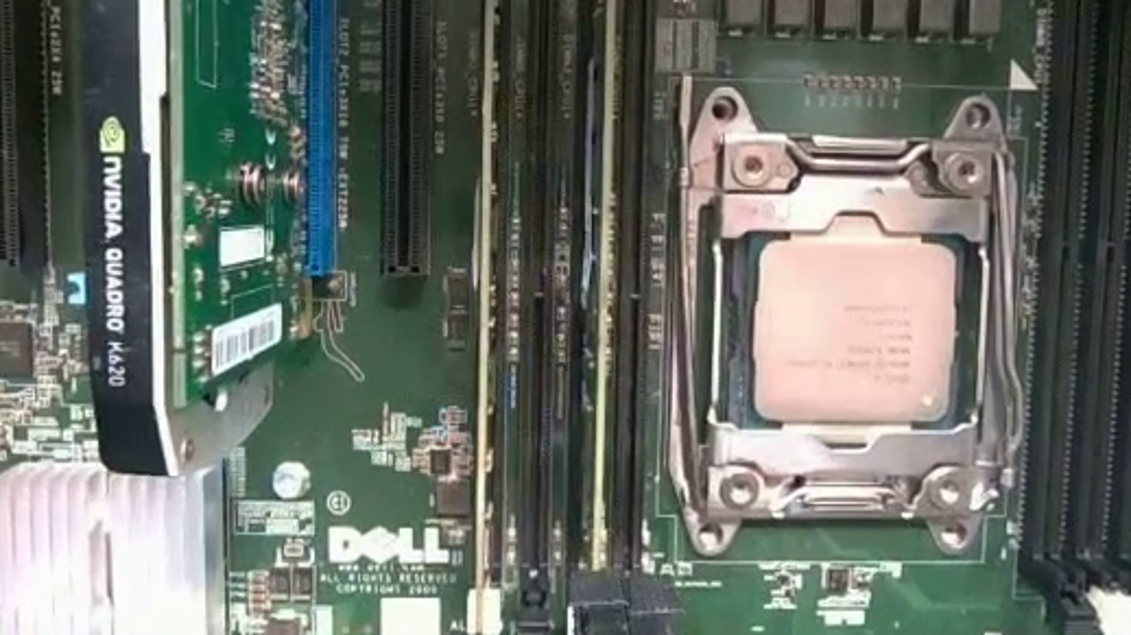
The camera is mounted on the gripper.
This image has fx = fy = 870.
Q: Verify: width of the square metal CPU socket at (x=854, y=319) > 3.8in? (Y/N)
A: N.
